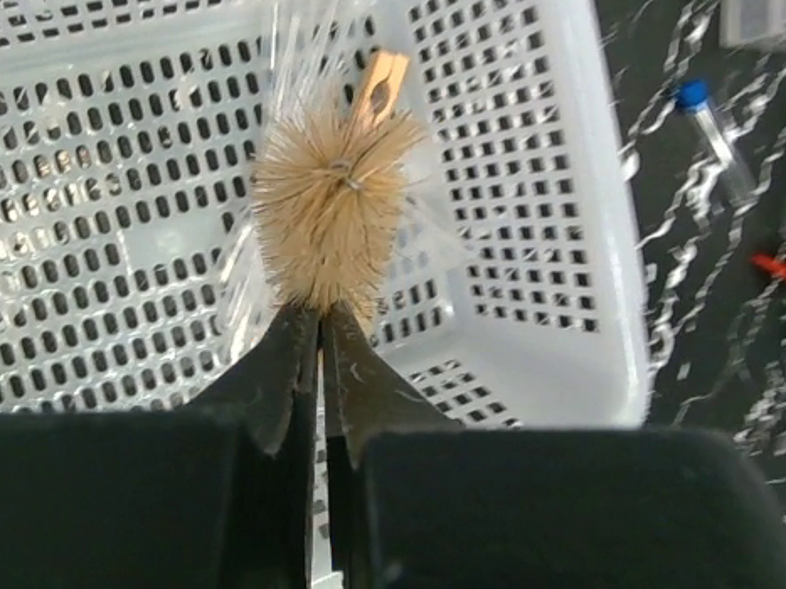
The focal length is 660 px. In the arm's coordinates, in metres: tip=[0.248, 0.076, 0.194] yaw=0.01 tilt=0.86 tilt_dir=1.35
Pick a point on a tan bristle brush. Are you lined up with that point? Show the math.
Tan bristle brush: pixel (335, 209)
Spot straight below the gripper: (235, 247)
Error right in the picture ≈ 0.000 m
Error up in the picture ≈ 0.023 m
Picture right, in the arm's axes = (cos(yaw), sin(yaw)) = (cos(0.01), sin(0.01)) = (1.000, 0.010)
Picture up, in the arm's axes = (-sin(yaw), cos(yaw)) = (-0.010, 1.000)
Move = error right × picture right + error up × picture up = 0.000 × (1.000, 0.010) + 0.023 × (-0.010, 1.000) = (0.000, 0.023) m
Goal = tip + move = (0.248, 0.076) + (0.000, 0.023) = (0.248, 0.099) m
Length of the move = √(0.000² + 0.023²) = 0.023 m
Lined up (within 0.02 m)? 0.023 ≥ 0.02, so no
